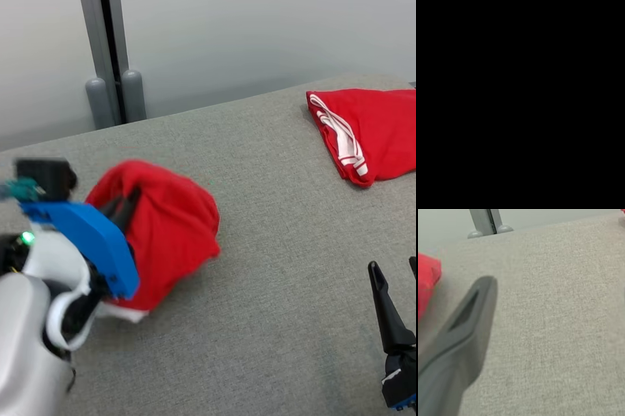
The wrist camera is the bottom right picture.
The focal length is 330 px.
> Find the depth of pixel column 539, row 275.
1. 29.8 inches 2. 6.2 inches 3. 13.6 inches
3.
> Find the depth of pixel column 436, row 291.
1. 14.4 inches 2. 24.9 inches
1.
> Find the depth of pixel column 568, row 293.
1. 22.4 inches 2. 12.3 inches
2.
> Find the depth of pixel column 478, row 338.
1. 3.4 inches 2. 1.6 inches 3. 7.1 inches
1.
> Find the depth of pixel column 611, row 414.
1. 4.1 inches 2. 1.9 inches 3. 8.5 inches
3.
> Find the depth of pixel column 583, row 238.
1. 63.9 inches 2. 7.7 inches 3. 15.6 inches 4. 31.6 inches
3.
